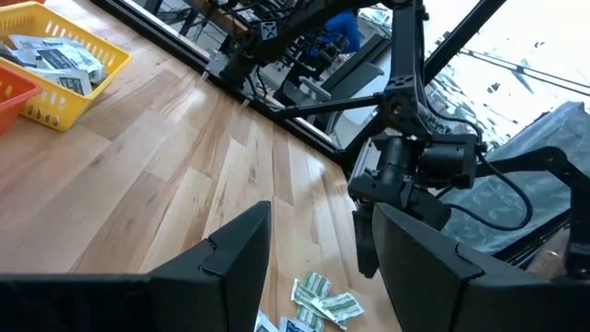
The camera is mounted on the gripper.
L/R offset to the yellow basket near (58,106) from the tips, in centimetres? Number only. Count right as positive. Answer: -24.3
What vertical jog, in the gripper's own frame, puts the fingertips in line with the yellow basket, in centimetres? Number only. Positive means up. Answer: 1.4
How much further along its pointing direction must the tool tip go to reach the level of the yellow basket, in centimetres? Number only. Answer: 19.3
